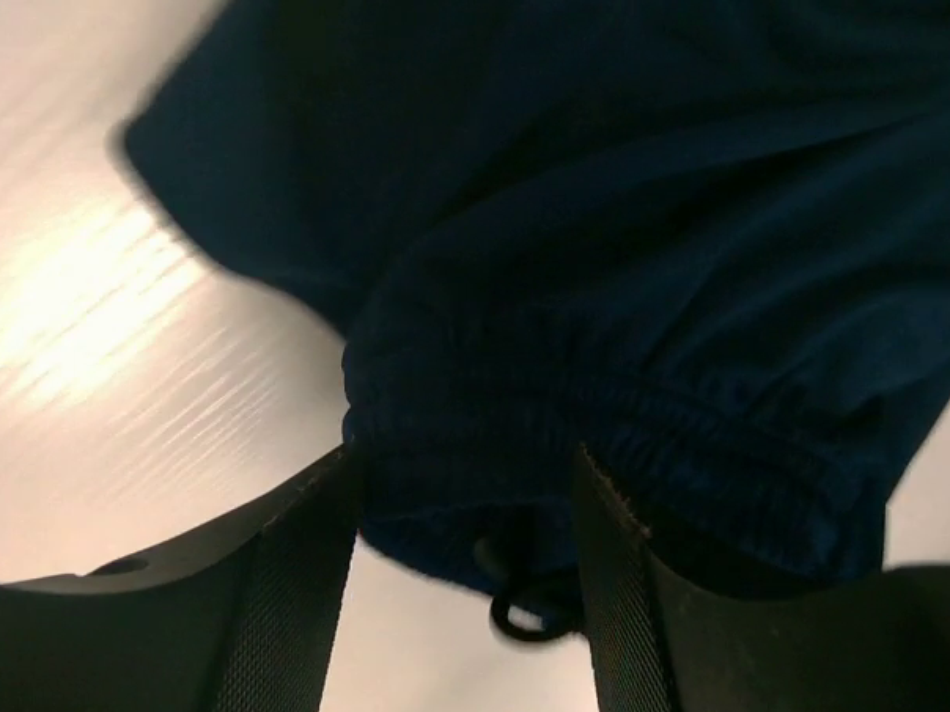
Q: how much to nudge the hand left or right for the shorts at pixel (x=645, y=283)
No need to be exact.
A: Right 2 inches
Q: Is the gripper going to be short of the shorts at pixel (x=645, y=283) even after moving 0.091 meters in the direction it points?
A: No
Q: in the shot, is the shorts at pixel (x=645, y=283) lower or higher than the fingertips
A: Higher
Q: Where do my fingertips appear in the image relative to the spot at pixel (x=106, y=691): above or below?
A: Above
